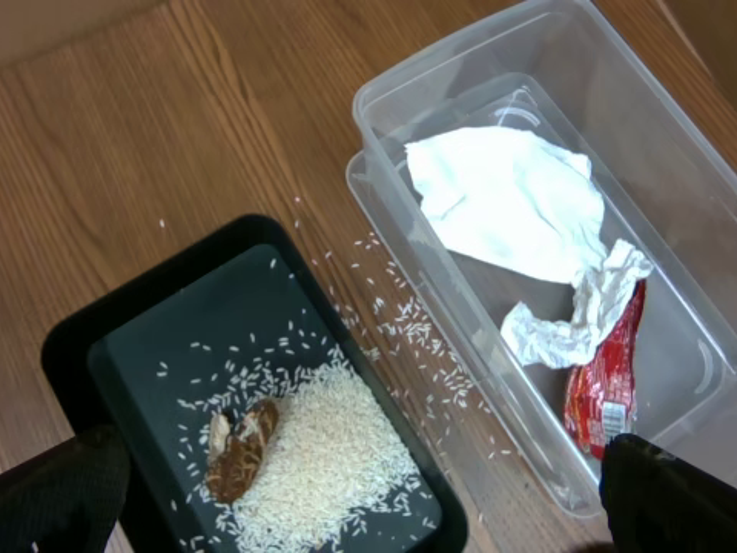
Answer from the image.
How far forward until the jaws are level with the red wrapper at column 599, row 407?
~21.0 cm
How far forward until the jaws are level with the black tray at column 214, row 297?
~26.8 cm
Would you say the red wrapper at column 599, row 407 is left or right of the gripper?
right
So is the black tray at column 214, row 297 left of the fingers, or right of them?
left
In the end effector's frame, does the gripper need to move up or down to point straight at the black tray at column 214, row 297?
down
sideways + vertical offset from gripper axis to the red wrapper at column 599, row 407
right: 16.7 cm, down: 16.9 cm
